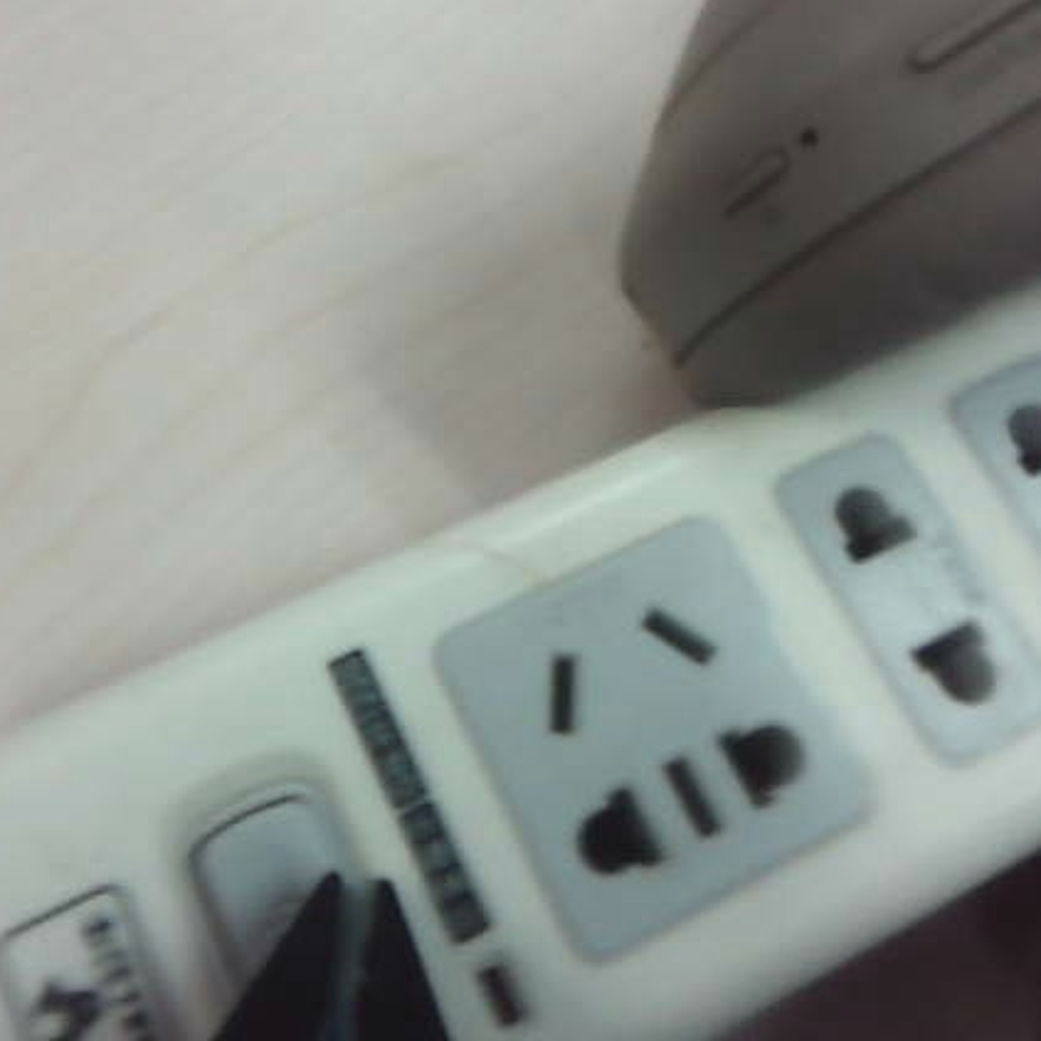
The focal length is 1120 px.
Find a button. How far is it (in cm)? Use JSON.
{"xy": [260, 867], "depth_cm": 10.0}
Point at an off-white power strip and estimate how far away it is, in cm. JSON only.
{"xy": [694, 719], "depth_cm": 10.7}
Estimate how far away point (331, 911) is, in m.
0.089
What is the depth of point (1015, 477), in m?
0.117
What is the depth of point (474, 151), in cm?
16.7
